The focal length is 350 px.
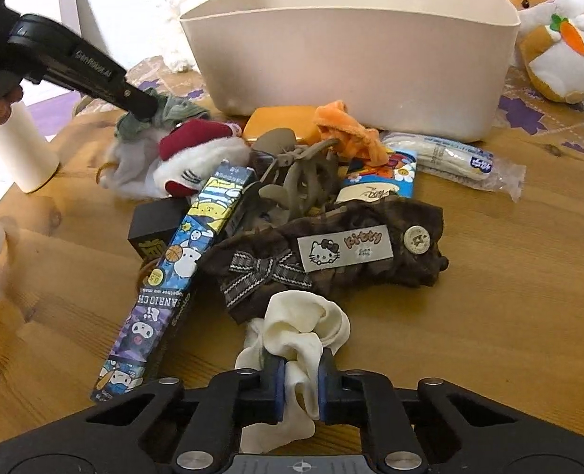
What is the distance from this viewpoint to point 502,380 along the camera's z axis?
145mm

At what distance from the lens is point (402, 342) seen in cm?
16.9

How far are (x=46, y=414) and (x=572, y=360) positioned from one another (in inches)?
12.72

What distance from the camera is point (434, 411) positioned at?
0.226 ft

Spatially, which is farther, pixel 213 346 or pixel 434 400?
pixel 213 346

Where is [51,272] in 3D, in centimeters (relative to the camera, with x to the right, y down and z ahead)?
(-20.6, 2.5, 24.9)

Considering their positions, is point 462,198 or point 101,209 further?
point 101,209

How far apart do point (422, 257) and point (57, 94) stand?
0.750 meters

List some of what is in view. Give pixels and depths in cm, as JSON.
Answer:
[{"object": "brown plaid pouch", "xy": [342, 247], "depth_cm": 17.4}, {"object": "cream fabric scrunchie", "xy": [304, 327], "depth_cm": 11.6}]

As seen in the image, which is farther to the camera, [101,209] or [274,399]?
[101,209]

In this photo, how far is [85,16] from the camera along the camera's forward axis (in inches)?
20.42

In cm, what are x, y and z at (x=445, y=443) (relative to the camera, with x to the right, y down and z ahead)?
(3.3, 4.3, 6.0)

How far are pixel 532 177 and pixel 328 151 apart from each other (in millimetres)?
171

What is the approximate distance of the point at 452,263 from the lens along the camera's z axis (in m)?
0.195

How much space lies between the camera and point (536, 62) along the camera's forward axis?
0.942 feet

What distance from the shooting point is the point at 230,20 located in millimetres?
235

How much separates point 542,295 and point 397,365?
0.102 meters

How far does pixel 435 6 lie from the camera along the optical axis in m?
0.313
